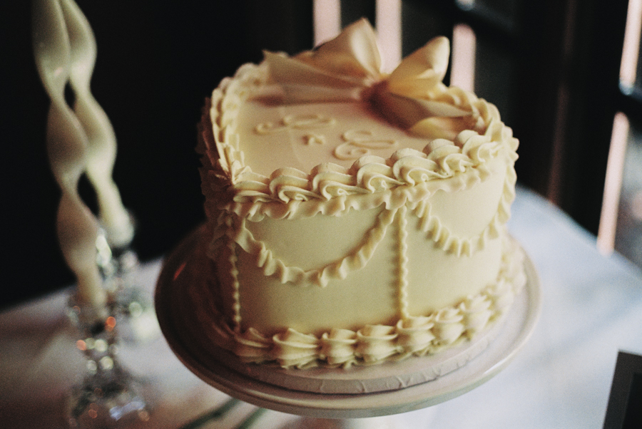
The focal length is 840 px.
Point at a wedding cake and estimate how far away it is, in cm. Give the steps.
Position in the image: (352, 208)
Endpoints: (267, 362), (446, 40)
Apparent size = √((446 − 267)² + (362 − 40)²) = 368 px
Physical size ≈ 26.5 cm
Distance = focal length × physical size ÷ apparent size = 840 × 26.5 ÷ 368 = 60.5 cm
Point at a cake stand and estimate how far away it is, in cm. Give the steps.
Position in the image: (335, 402)
Endpoints: (170, 345), (498, 370)
Apparent size = √((498 − 170)² + (370 − 345)²) = 329 px
Physical size ≈ 23.6 cm
Distance = focal length × physical size ÷ apparent size = 840 × 23.6 ÷ 329 = 60.3 cm
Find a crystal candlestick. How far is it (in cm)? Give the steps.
Position in the image: (102, 377)
Endpoints: (86, 306), (115, 427)
Apparent size = √((115 − 86)² + (427 − 306)²) = 124 px
Physical size ≈ 10.5 cm
Distance = focal length × physical size ÷ apparent size = 840 × 10.5 ÷ 124 = 71.1 cm
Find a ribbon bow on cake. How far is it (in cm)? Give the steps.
Position in the image: (373, 85)
Endpoints: (264, 53), (482, 121)
Apparent size = √((482 − 264)² + (121 − 53)²) = 228 px
Physical size ≈ 19.3 cm
Distance = focal length × physical size ÷ apparent size = 840 × 19.3 ÷ 228 = 71.1 cm
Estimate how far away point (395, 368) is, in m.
0.59
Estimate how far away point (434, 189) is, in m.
0.57
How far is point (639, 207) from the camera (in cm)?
88.0
